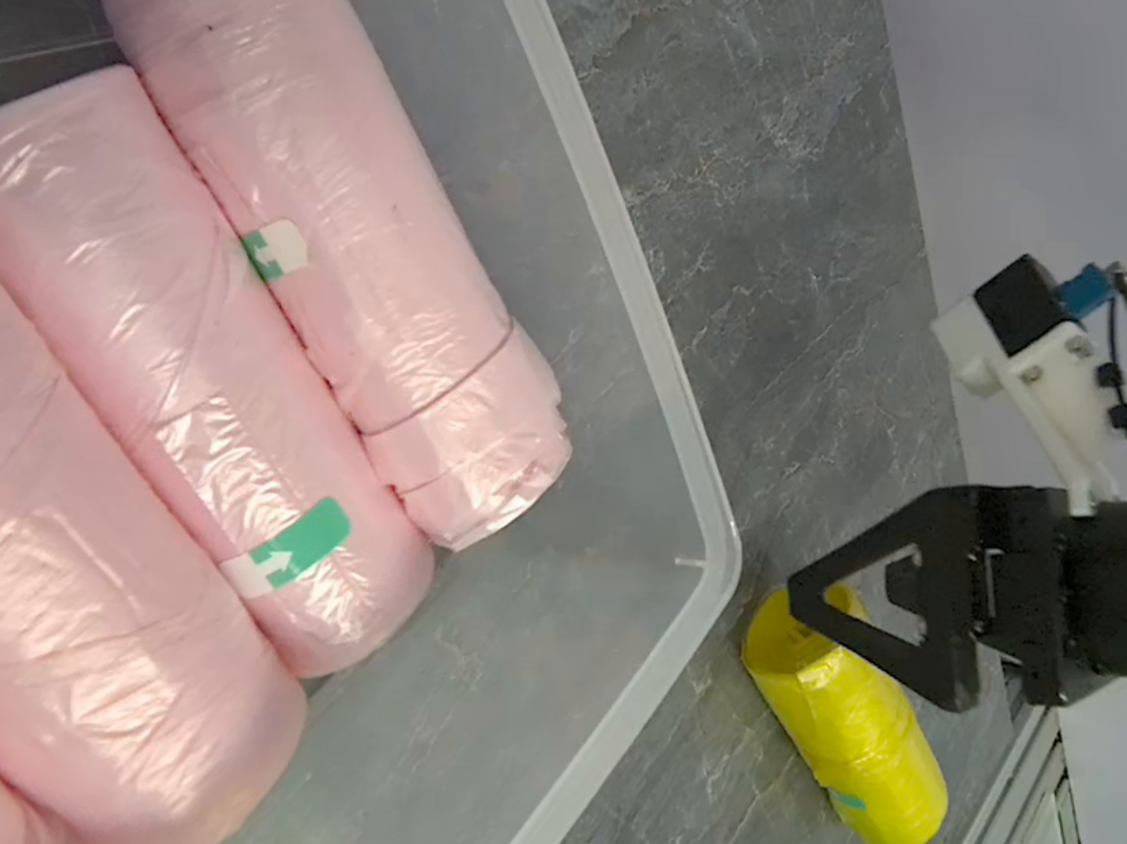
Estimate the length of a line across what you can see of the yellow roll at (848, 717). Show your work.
True size ≈ 13.2 cm
Edges: (771, 596), (927, 841)
Apparent size = √((927 − 771)² + (841 − 596)²) = 290 px
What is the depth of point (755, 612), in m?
0.391
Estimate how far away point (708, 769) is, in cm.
36.6
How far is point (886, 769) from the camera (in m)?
0.396
